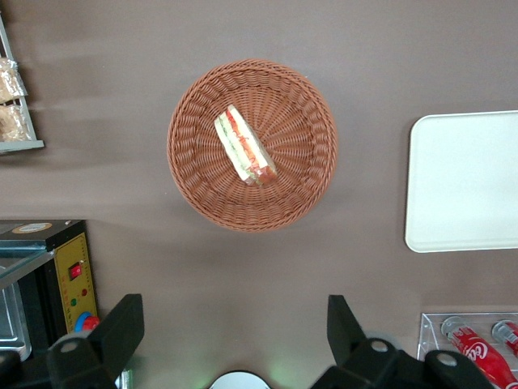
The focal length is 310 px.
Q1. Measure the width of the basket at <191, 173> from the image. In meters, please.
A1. about 0.290 m

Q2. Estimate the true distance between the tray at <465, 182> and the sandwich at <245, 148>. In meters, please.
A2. about 0.431 m

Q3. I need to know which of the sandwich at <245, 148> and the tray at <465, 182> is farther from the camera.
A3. the tray

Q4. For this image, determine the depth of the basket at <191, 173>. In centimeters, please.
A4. about 57.8 cm

